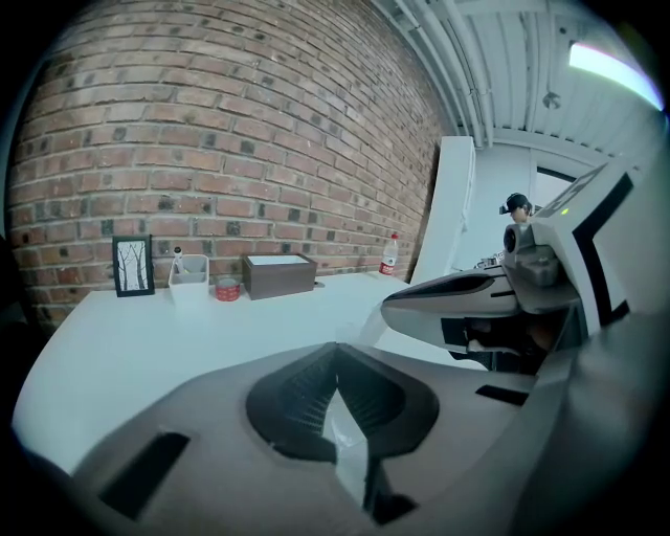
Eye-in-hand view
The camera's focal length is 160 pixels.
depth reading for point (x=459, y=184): 92.0 centimeters
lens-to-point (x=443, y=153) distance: 94.7 centimeters
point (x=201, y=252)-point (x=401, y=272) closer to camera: point (x=201, y=252)
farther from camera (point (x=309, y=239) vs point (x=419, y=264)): point (x=419, y=264)
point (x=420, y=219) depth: 116.6 centimeters
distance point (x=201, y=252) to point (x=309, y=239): 35.5 centimeters
